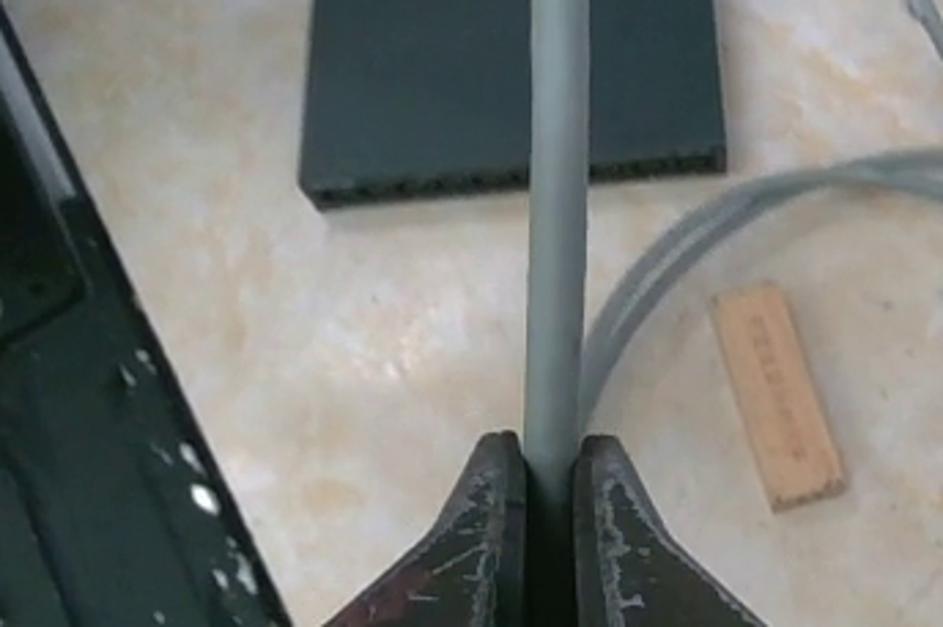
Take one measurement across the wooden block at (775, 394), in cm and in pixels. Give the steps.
True span ~ 7.5 cm
Opposite edges: (741, 290), (810, 498)
Span in the image = sqrt((810 - 741)**2 + (498 - 290)**2) = 219 px
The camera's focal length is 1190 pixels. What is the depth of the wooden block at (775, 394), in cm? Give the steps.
Distance = focal length * true span / span in the image = 1190 * 7.5 / 219 = 40.8 cm
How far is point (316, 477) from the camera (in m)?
0.42
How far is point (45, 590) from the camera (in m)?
0.41
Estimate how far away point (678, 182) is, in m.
0.45
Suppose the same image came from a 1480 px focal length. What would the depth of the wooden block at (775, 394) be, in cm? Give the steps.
Distance = focal length * true span / span in the image = 1480 * 7.5 / 219 = 50.7 cm
